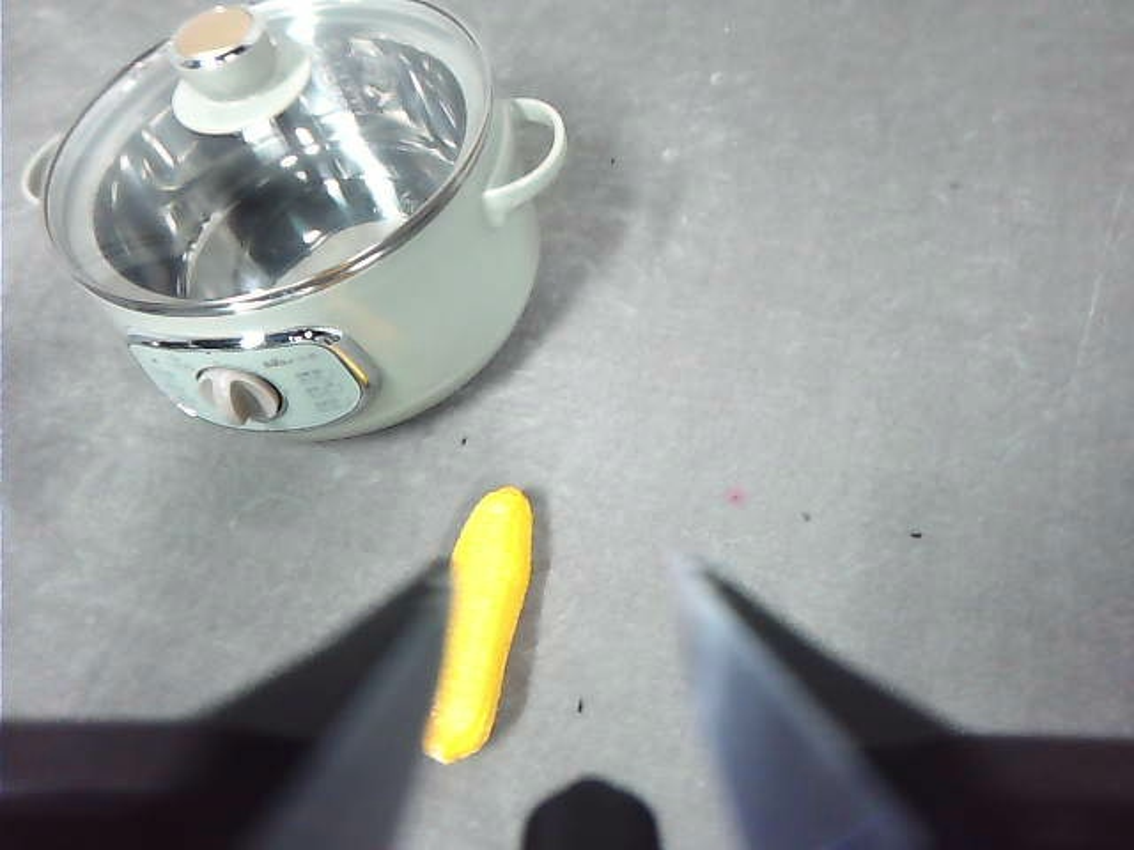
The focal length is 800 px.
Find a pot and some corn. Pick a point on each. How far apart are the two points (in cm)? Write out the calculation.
Pot: pixel (406, 335), depth ≈ 39.9 cm
Corn: pixel (481, 613), depth ≈ 37.5 cm
Offset across the image ≈ 13.9 cm
Depth offset = 39.9 - 37.5 = 2.4 cm
Total distance = sqrt(offset across the image^2 + depth offset^2) = sqrt(13.9^2 + 2.4^2) = 14.1 cm
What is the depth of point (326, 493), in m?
0.461
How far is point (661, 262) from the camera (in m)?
0.512
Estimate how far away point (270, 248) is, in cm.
51.9
